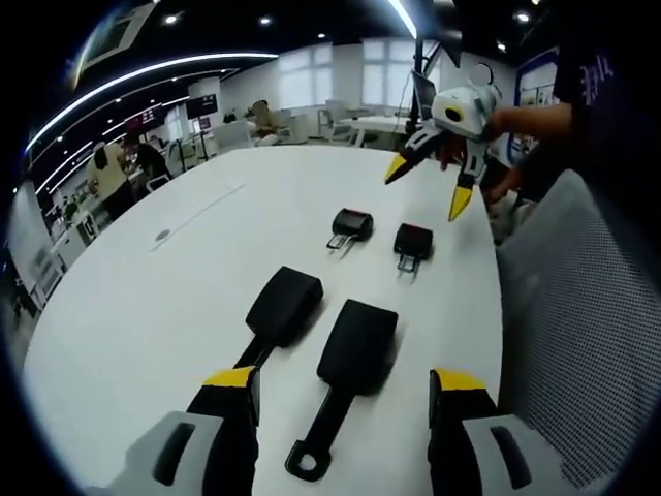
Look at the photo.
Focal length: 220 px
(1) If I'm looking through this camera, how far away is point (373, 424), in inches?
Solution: 5.5
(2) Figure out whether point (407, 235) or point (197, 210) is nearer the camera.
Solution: point (407, 235)
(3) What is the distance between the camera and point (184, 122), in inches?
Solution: 132.8
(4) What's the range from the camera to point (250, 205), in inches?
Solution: 15.9
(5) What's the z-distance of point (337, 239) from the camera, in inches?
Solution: 11.7
